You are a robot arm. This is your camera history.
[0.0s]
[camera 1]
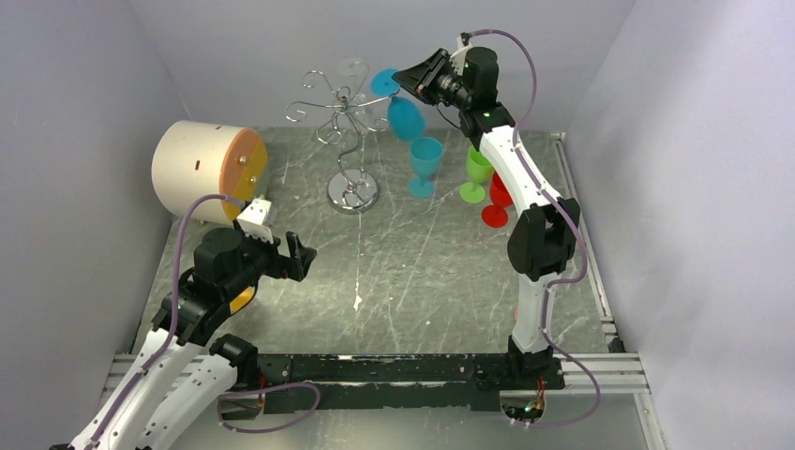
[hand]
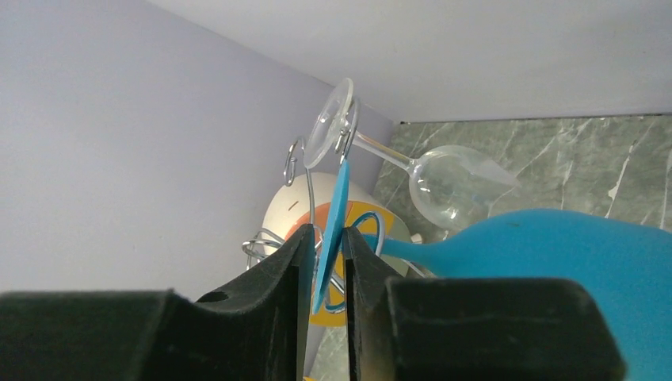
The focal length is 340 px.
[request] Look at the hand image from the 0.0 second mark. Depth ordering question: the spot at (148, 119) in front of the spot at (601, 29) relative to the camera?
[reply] No.
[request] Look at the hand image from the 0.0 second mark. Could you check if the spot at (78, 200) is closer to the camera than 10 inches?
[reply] No.
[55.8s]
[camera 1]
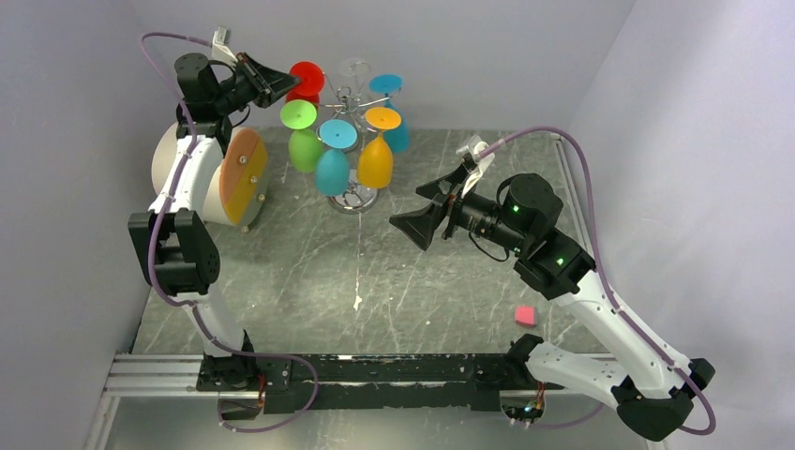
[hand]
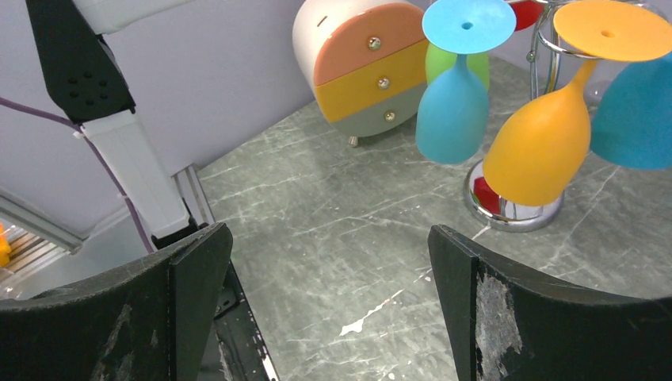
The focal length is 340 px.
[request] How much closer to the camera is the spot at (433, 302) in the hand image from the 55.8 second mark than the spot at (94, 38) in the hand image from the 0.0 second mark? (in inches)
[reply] 4 inches.
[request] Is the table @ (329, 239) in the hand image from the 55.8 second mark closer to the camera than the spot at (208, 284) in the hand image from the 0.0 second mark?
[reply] Yes.
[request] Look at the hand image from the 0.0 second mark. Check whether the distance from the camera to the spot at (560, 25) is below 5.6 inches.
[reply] No.
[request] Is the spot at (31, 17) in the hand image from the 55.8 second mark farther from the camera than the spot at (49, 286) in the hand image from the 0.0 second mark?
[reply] No.
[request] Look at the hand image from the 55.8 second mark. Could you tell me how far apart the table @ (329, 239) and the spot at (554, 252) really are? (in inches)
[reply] 13 inches.
